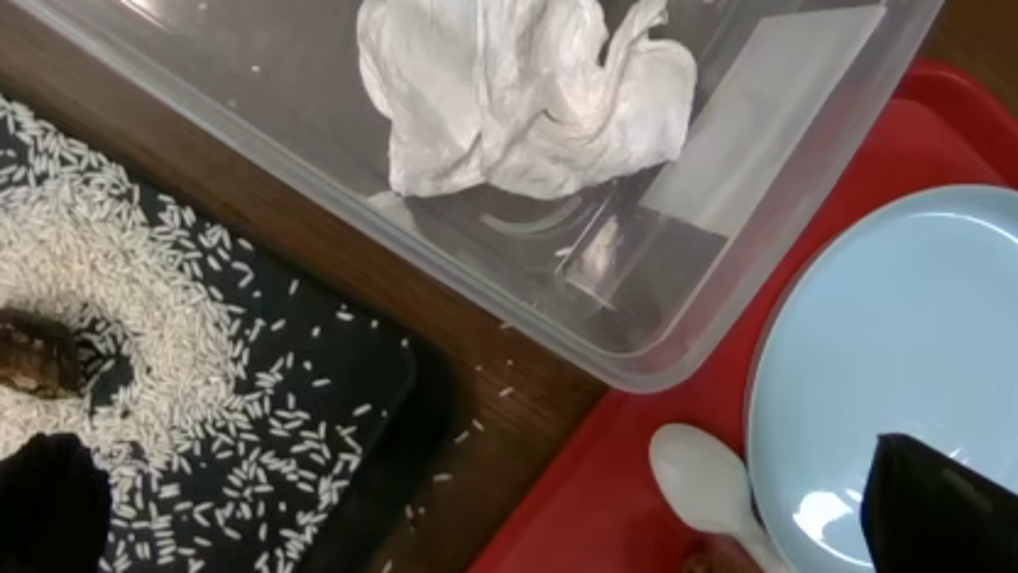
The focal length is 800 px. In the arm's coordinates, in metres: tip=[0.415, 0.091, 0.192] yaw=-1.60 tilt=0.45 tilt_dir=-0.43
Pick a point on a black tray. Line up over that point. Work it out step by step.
Black tray: pixel (363, 348)
Spot straight below the gripper: (380, 263)
Error right in the picture ≈ -0.006 m
Error up in the picture ≈ -0.032 m
Picture right, in the arm's axes = (cos(yaw), sin(yaw)) = (cos(-1.60), sin(-1.60)) = (-0.029, -1.000)
Picture up, in the arm's axes = (-sin(yaw), cos(yaw)) = (1.000, -0.029)
Move = error right × picture right + error up × picture up = -0.006 × (-0.029, -1.000) + (-0.032) × (1.000, -0.029) = (-0.032, 0.007) m
Target = tip + move = (0.415, 0.091) + (-0.032, 0.007) = (0.383, 0.098) m
Length of the move = √((-0.032)² + 0.007²) = 0.033 m
Lined up before the move (within 0.02 m)? 0.033 ≥ 0.02, so no
